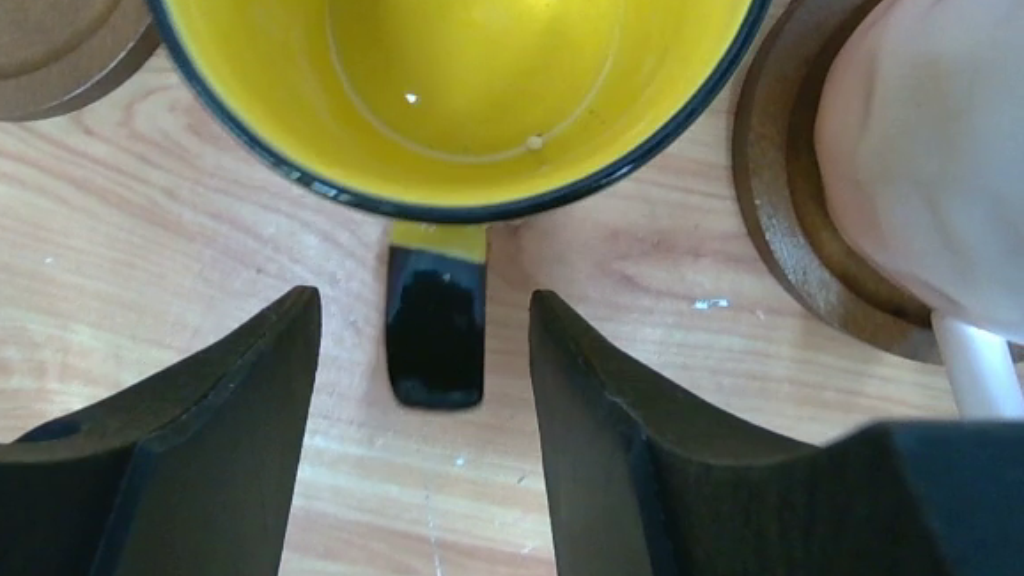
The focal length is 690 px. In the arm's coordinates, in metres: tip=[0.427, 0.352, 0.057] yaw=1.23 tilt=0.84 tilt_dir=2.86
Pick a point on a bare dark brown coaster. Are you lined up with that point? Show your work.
Bare dark brown coaster: pixel (18, 16)
Going straight down, the gripper lands at: (437, 285)
Gap right in the picture: about -0.110 m
Gap up in the picture: about 0.071 m
Picture right, in the arm's axes = (cos(yaw), sin(yaw)) = (cos(1.23), sin(1.23)) = (0.334, 0.942)
Picture up, in the arm's axes = (-sin(yaw), cos(yaw)) = (-0.942, 0.334)
Move = gap right * picture right + gap up * picture up = -0.110 * (0.334, 0.942) + 0.071 * (-0.942, 0.334) = (-0.104, -0.080) m
Target = tip + move = (0.427, 0.352) + (-0.104, -0.080) = (0.323, 0.272) m
Distance to move = sqrt((-0.104)^2 + (-0.080)^2) = 0.131 m
Lined up (within 0.02 m)? 0.131 >= 0.02, so no
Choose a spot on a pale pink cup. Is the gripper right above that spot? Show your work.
Pale pink cup: pixel (920, 124)
Going straight down, the gripper lands at: (437, 285)
Gap right in the picture: about 0.089 m
Gap up in the picture: about 0.037 m
Picture right, in the arm's axes = (cos(yaw), sin(yaw)) = (cos(1.23), sin(1.23)) = (0.334, 0.942)
Picture up, in the arm's axes = (-sin(yaw), cos(yaw)) = (-0.942, 0.334)
Move = gap right * picture right + gap up * picture up = 0.089 * (0.334, 0.942) + 0.037 * (-0.942, 0.334) = (-0.005, 0.096) m
Target = tip + move = (0.427, 0.352) + (-0.005, 0.096) = (0.422, 0.448) m
Distance to move = sqrt((-0.005)^2 + 0.096^2) = 0.096 m
Lined up (within 0.02 m)? 0.096 >= 0.02, so no
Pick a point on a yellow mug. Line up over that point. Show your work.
Yellow mug: pixel (454, 7)
Going straight down, the gripper lands at: (437, 285)
Gap right in the picture: about 0.005 m
Gap up in the picture: about 0.072 m
Picture right, in the arm's axes = (cos(yaw), sin(yaw)) = (cos(1.23), sin(1.23)) = (0.334, 0.942)
Picture up, in the arm's axes = (-sin(yaw), cos(yaw)) = (-0.942, 0.334)
Move = gap right * picture right + gap up * picture up = 0.005 * (0.334, 0.942) + 0.072 * (-0.942, 0.334) = (-0.066, 0.029) m
Target = tip + move = (0.427, 0.352) + (-0.066, 0.029) = (0.361, 0.381) m
Distance to move = sqrt((-0.066)^2 + 0.029^2) = 0.072 m
Already lined up (within 0.02 m)? 0.072 >= 0.02, so no
